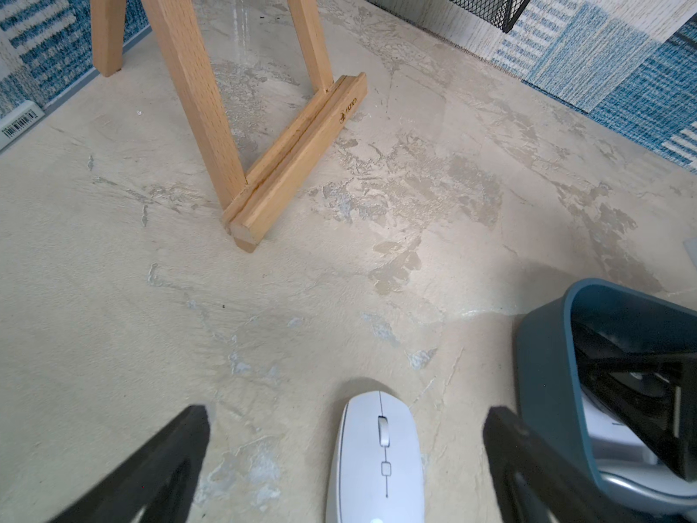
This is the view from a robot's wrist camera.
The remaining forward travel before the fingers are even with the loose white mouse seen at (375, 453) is 4.6 cm.
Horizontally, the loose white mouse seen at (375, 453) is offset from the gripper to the right.
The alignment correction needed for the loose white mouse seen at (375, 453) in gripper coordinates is 1.5 cm to the right and 9.5 cm down.
